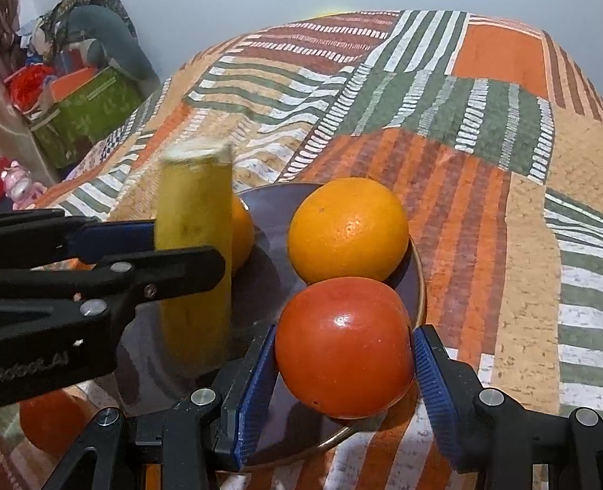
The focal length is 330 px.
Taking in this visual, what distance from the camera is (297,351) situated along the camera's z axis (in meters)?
0.09

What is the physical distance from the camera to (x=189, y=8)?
1.04 metres

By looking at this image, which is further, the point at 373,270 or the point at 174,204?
the point at 373,270

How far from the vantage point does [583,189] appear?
207mm

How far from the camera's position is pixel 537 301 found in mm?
138

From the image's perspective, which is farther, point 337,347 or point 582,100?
point 582,100

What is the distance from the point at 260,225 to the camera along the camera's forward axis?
0.735ft

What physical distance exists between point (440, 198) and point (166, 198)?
186 millimetres

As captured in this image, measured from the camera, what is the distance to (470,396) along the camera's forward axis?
0.225 ft

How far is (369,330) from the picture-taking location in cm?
8.8

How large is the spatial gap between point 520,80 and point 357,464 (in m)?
0.37

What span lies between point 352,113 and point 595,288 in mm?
256

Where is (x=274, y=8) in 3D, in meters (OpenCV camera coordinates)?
(-0.126, -0.849, 0.987)

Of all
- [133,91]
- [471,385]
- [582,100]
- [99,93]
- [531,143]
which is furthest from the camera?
[133,91]

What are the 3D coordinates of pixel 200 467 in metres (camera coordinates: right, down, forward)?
(-0.021, 0.043, 0.054)

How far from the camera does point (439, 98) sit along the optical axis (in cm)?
27.0

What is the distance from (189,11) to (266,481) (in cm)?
146.4

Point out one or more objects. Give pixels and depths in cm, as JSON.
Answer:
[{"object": "dark plate", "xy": [267, 273], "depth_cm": 19.8}, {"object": "red tomato", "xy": [346, 346], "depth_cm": 8.7}]
